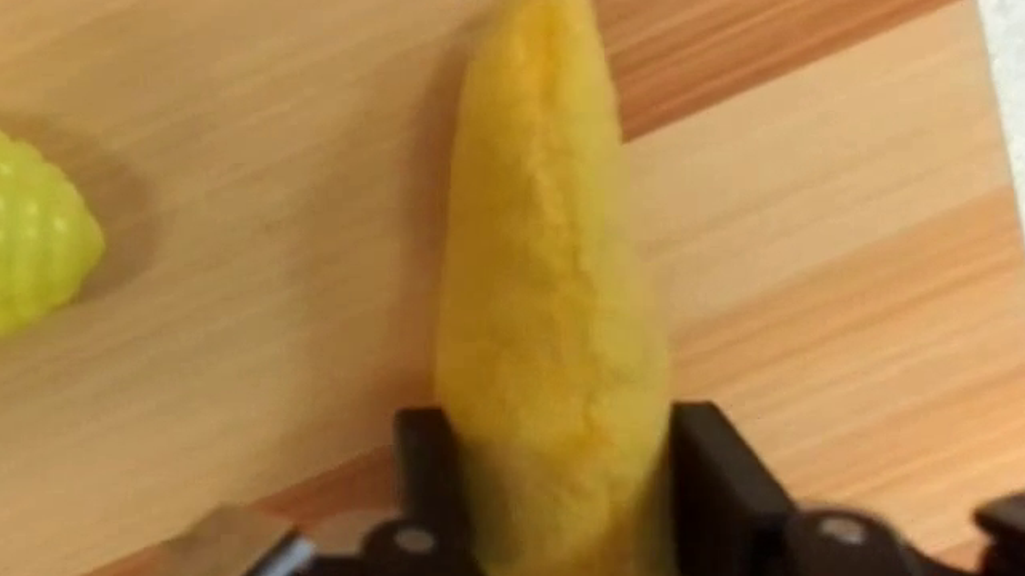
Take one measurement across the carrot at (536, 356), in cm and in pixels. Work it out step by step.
Actual span ≈ 3.2 cm
Edges: (434, 367), (666, 344)
Span in pixels = √((666 − 434)² + (367 − 344)²) = 233 px
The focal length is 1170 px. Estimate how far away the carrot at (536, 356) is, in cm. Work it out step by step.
Depth = focal length × actual span / span in pixels = 1170 × 3.2 / 233 = 16.1 cm
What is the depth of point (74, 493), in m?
0.18
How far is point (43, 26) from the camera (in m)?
0.16
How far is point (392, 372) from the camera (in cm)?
18.1
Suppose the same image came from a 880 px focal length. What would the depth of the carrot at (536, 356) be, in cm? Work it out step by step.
Depth = focal length × actual span / span in pixels = 880 × 3.2 / 233 = 12.1 cm
